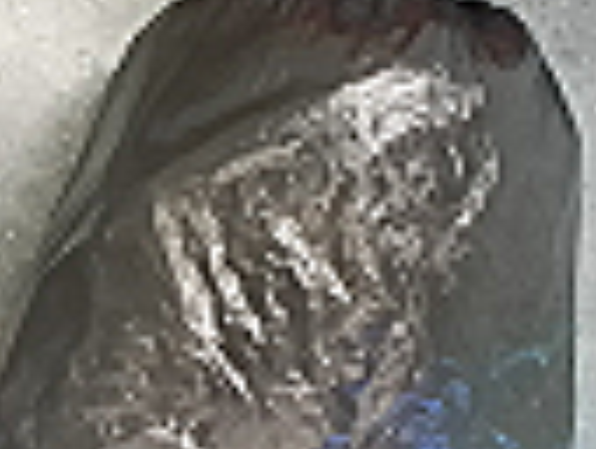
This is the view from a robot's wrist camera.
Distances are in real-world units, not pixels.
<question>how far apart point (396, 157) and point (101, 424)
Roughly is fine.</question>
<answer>14 cm</answer>
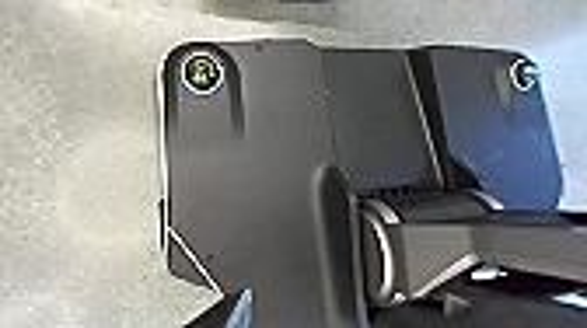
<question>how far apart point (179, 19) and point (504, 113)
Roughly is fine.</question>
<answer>68 cm</answer>
